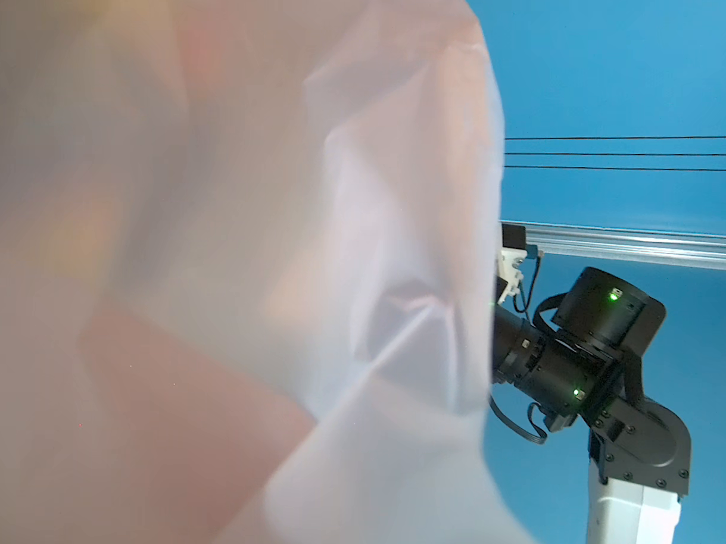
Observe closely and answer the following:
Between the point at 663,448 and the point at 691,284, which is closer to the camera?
the point at 663,448

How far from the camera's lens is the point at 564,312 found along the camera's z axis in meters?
0.387

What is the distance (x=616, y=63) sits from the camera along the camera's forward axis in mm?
553

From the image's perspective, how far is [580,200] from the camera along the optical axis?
797 mm

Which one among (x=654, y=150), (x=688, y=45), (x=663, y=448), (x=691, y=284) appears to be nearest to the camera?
(x=663, y=448)

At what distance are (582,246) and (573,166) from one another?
0.693ft

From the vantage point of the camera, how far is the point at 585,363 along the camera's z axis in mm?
376

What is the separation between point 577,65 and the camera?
0.566 m

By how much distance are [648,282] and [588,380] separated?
1.902ft

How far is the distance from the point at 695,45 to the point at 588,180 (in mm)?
254

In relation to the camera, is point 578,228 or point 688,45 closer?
point 688,45

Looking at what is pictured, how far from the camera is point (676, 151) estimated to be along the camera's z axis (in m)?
0.651

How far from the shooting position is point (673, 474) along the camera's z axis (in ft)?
1.124

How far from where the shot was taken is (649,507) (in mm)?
343

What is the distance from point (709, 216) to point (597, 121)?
0.990 ft

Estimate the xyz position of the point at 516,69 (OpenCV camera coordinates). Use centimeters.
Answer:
(21.1, -26.4, 59.3)

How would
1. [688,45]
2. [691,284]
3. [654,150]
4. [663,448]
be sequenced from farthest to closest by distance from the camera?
[691,284]
[654,150]
[688,45]
[663,448]

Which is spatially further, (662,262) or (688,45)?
(662,262)

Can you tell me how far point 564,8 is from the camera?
1.665 ft

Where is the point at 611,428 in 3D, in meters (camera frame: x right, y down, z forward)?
(0.206, 0.124, 0.351)

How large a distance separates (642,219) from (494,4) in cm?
50.1

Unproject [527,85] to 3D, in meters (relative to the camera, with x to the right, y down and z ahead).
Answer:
(0.232, -0.250, 0.609)

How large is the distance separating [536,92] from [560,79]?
0.114ft
